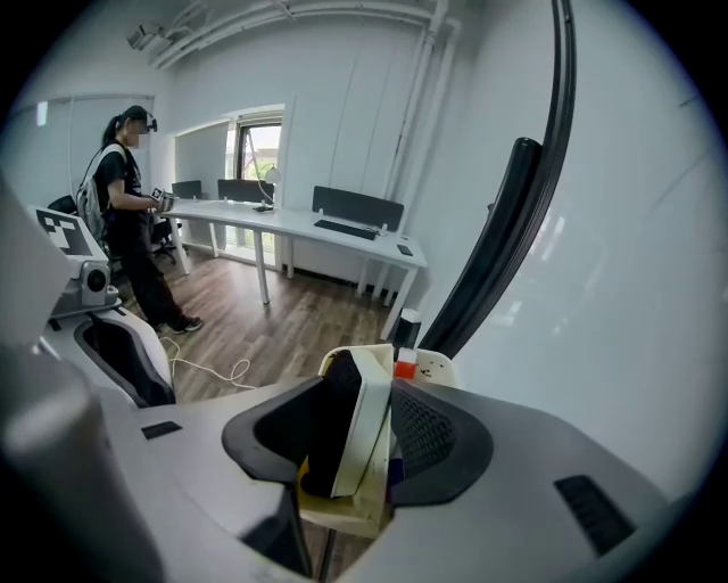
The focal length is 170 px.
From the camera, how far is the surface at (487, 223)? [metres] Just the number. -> 0.10
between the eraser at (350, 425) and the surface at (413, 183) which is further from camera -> surface at (413, 183)
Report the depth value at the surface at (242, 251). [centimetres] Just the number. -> 203
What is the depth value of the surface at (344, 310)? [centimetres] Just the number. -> 163
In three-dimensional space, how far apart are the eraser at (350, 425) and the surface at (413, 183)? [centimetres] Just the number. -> 160
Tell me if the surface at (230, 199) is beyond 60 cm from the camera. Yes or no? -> yes
